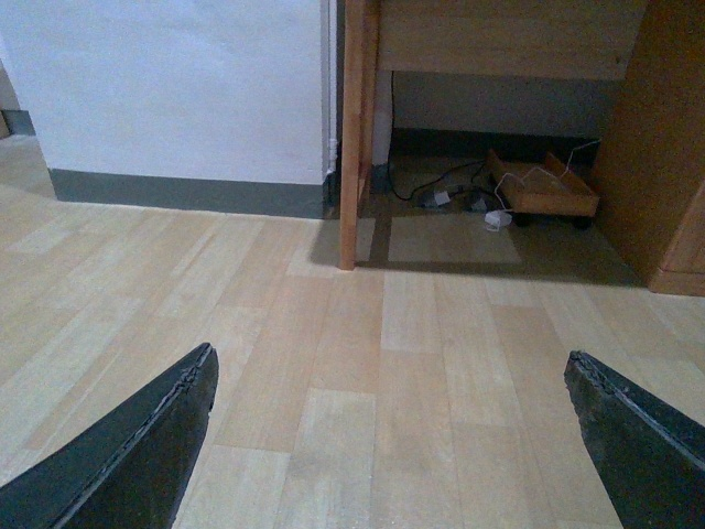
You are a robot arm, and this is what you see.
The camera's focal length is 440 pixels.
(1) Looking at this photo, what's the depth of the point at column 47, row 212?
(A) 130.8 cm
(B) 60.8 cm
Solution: A
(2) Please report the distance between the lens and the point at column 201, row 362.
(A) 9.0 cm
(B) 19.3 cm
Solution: A
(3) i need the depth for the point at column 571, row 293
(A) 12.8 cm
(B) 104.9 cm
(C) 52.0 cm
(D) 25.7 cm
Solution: B
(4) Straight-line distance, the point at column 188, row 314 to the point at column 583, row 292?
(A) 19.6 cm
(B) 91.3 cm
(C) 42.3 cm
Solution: B
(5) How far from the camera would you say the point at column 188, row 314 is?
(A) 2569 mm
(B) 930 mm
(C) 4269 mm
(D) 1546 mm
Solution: B
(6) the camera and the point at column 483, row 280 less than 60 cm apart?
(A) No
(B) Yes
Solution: A
